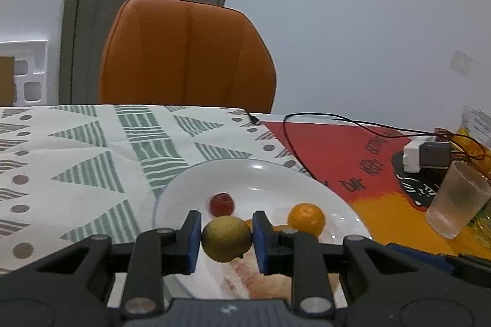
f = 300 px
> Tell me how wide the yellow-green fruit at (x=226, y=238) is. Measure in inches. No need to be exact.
1
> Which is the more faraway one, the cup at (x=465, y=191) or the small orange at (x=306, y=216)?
cup
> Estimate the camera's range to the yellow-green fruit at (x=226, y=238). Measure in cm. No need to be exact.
13
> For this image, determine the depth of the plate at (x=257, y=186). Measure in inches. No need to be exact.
13
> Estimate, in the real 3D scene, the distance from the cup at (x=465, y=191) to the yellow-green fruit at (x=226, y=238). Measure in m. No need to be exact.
0.38
